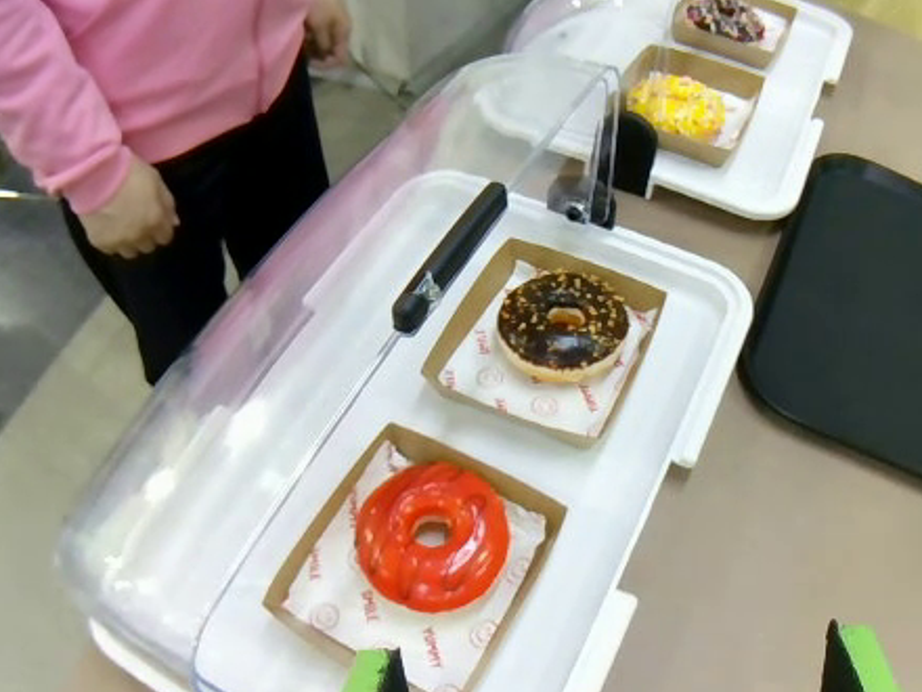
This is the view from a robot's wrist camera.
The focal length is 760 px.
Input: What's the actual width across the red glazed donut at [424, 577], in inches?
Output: 3.5 in
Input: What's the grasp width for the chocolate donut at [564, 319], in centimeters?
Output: 9.2 cm
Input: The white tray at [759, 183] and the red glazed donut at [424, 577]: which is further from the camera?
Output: the white tray
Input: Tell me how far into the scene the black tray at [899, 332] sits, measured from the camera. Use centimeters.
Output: 59.3 cm
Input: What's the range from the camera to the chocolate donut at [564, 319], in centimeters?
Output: 53.4 cm
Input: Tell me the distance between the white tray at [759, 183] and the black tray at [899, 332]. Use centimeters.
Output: 19.1 cm
